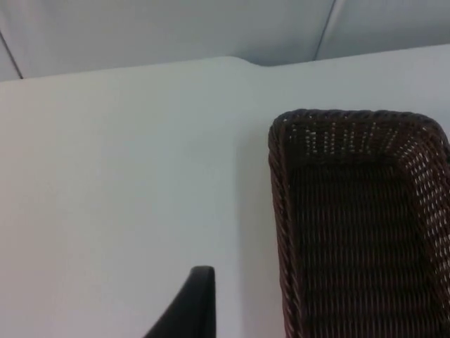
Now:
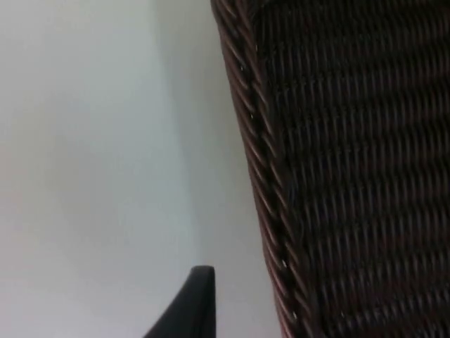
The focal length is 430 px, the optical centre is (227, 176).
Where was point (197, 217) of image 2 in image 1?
[243, 273]
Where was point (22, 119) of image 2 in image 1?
[157, 205]
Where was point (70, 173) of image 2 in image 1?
[177, 237]
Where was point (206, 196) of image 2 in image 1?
[250, 263]
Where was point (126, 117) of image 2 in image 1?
[212, 212]
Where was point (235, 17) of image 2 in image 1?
[279, 167]
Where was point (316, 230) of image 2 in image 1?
[313, 292]
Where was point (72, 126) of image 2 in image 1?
[183, 213]
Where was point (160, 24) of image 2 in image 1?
[238, 169]
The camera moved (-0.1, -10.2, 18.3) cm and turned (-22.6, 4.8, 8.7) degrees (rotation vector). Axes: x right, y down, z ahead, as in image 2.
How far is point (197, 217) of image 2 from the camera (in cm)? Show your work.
Same point in image 1: (243, 273)
Lens distortion: small
Without the rotation = (243, 273) rotated by (22.6, -4.8, -8.7) degrees = (208, 101)
Shift in y = 101 - 217 = -116 px
Pixels from centre = 101 - 176 = -75 px
Depth = (focal length * move down - pixels from centre * move ahead) / shift = (430 * (-10.2) - (-75) * 18.3) / (-116) = (-4386 - (-1372.5)) / (-116) = -3013.5 / (-116) = 26.0 cm
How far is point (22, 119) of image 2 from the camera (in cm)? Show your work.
Same point in image 1: (157, 205)
Lens distortion: small
Without the rotation = (157, 205) rotated by (22.6, -4.8, -8.7) degrees = (107, 44)
Shift in x = 107 - 22 = 85 px
Pixels from centre = 107 - 227 = -120 px
Depth = (focal length * move right - pixels from centre * move ahead) / shift = (430 * (-0.1) - (-120) * 18.3) / 85 = (-43 - (-2196)) / 85 = 2153 / 85 = 25.3 cm
